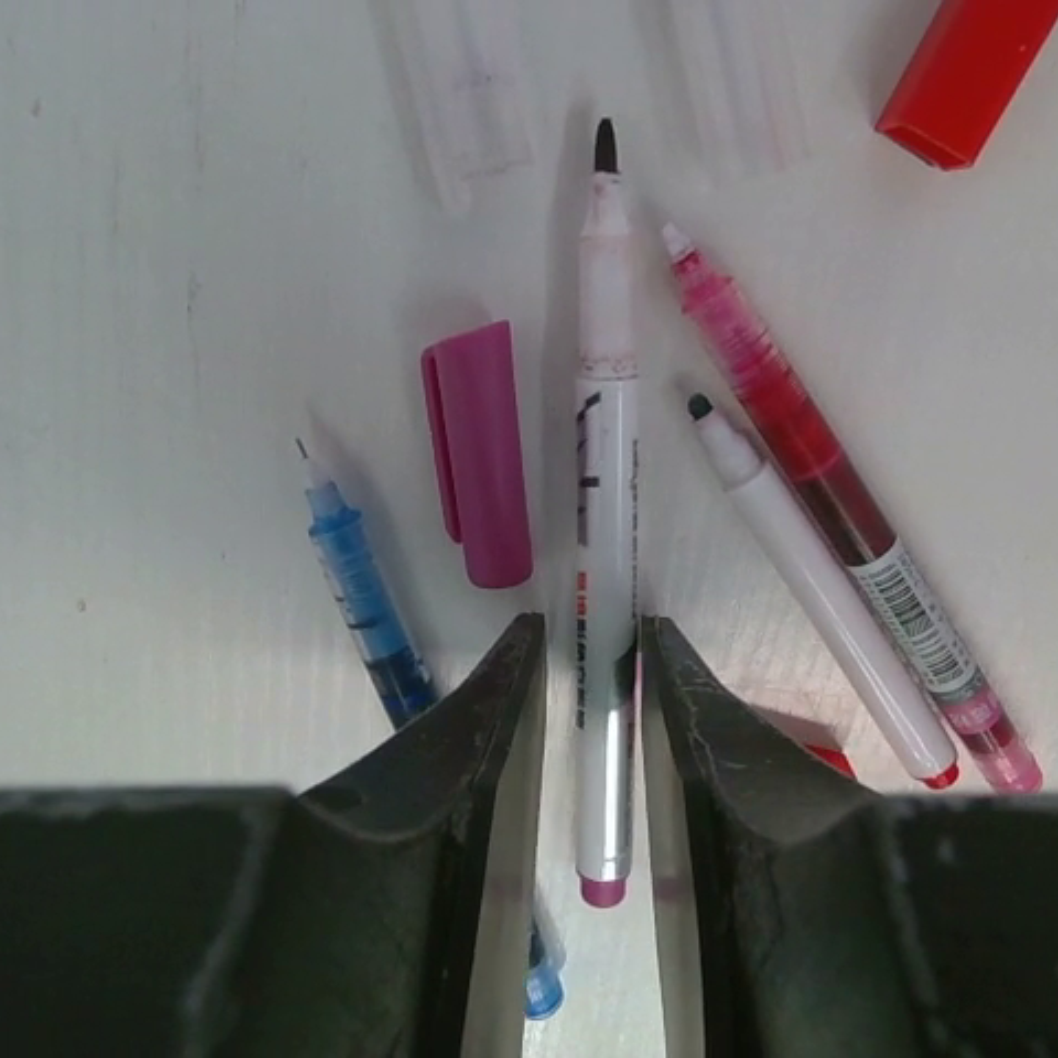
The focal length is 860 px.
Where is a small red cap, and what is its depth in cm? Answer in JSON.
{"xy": [968, 67], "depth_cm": 11.4}
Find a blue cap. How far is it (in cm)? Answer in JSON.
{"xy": [541, 1012], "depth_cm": 17.2}
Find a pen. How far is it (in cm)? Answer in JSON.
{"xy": [792, 424], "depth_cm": 13.4}
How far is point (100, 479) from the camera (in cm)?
13.9
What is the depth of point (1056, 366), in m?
0.137
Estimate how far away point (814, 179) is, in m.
0.127
